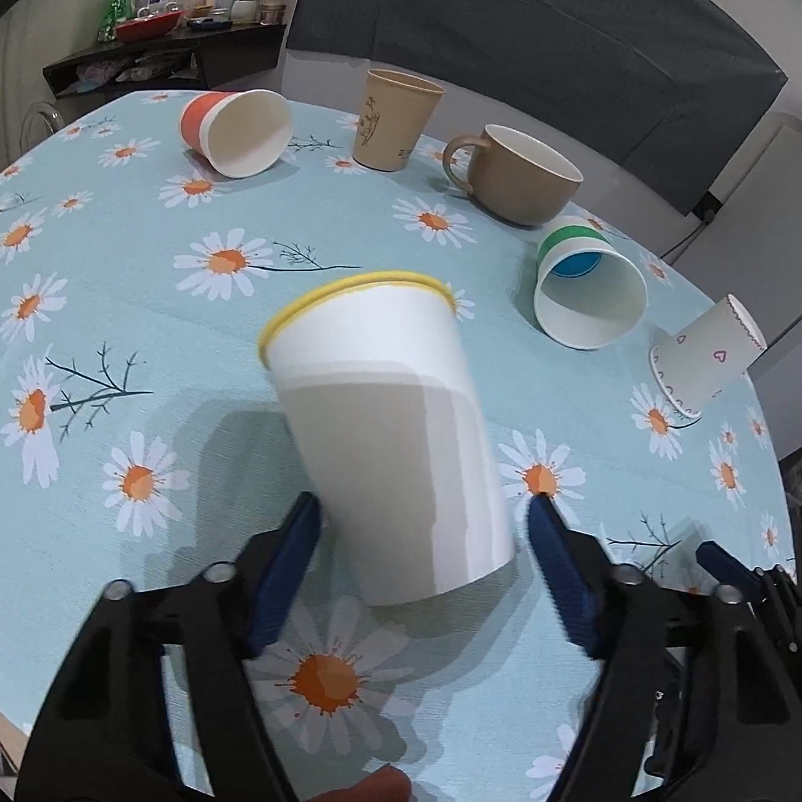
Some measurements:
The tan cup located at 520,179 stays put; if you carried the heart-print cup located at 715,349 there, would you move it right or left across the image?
Left
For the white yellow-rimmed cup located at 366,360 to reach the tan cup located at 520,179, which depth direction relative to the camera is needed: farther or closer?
Farther
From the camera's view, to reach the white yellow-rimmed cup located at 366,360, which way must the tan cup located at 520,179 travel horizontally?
Left
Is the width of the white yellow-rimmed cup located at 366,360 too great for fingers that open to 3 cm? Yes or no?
Yes
